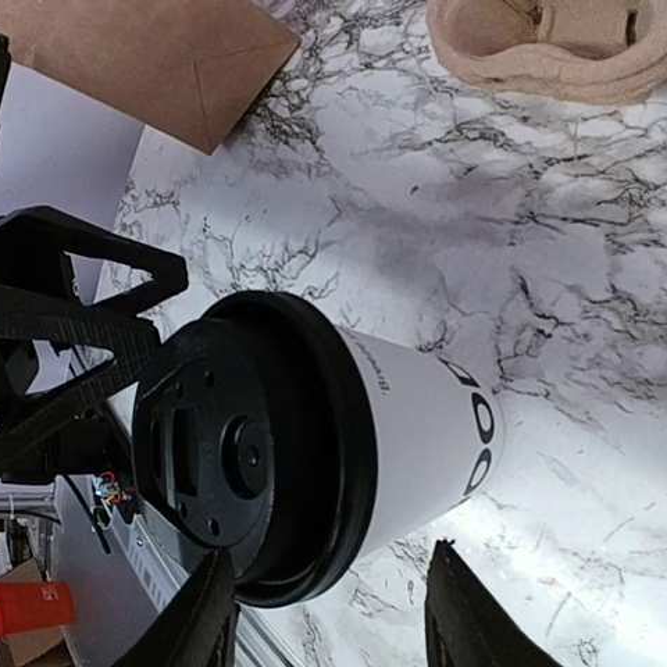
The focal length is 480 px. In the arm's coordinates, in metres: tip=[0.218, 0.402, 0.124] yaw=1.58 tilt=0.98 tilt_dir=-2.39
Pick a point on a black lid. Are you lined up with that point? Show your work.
Black lid: pixel (254, 437)
Spot straight below the gripper: (349, 566)
Offset right in the image ~ -0.014 m
Offset up in the image ~ 0.030 m
Image right, in the arm's axes = (cos(yaw), sin(yaw)) = (cos(1.58), sin(1.58)) = (-0.009, 1.000)
Image up, in the arm's axes = (-sin(yaw), cos(yaw)) = (-1.000, -0.009)
Move = offset right * image right + offset up * image up = -0.014 * (-0.009, 1.000) + 0.030 * (-1.000, -0.009) = (-0.030, -0.014) m
Goal = tip + move = (0.218, 0.402) + (-0.030, -0.014) = (0.188, 0.388) m
Length of the move = sqrt((-0.030)**2 + (-0.014)**2) = 0.033 m
Lined up (within 0.02 m)? 0.033 >= 0.02, so no
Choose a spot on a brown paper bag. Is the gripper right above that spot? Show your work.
Brown paper bag: pixel (184, 66)
Spot straight below the gripper: (349, 566)
Offset right in the image ~ -0.176 m
Offset up in the image ~ 0.278 m
Image right, in the arm's axes = (cos(yaw), sin(yaw)) = (cos(1.58), sin(1.58)) = (-0.009, 1.000)
Image up, in the arm's axes = (-sin(yaw), cos(yaw)) = (-1.000, -0.009)
Move = offset right * image right + offset up * image up = -0.176 * (-0.009, 1.000) + 0.278 * (-1.000, -0.009) = (-0.276, -0.179) m
Goal = tip + move = (0.218, 0.402) + (-0.276, -0.179) = (-0.058, 0.223) m
Length of the move = sqrt((-0.276)**2 + (-0.179)**2) = 0.329 m
Lined up (within 0.02 m)? 0.329 >= 0.02, so no
